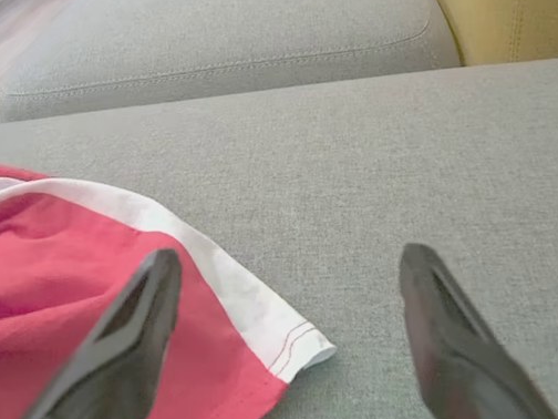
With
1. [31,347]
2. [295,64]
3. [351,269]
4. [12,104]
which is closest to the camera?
[31,347]

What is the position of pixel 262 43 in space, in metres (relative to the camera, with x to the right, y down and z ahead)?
(-0.018, -0.184, 0.608)

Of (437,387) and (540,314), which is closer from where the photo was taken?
(437,387)

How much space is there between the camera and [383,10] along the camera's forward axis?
62.6 centimetres

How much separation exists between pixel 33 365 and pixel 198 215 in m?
0.14

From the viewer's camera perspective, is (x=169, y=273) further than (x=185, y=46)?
No

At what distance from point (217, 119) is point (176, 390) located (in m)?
0.24

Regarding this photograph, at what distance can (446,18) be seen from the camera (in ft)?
2.23

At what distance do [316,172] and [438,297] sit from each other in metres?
0.23

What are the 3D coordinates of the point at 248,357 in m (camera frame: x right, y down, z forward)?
(-0.013, 0.062, 0.228)

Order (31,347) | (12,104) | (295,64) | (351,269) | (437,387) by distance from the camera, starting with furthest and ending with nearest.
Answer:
(12,104)
(295,64)
(351,269)
(31,347)
(437,387)

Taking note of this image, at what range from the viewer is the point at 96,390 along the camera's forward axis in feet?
0.25

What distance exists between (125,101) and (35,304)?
1.519ft

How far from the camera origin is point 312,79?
60.0 cm

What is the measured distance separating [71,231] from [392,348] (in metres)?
0.15

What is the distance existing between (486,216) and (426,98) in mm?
141

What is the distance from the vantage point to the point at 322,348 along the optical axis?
21.6 cm

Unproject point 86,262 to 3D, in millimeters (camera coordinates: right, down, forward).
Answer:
(-80, 22, 227)

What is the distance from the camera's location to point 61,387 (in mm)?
75

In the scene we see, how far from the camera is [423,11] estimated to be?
634 mm

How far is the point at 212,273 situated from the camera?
9.89 inches

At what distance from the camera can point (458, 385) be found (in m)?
0.08

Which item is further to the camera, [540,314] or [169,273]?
[540,314]
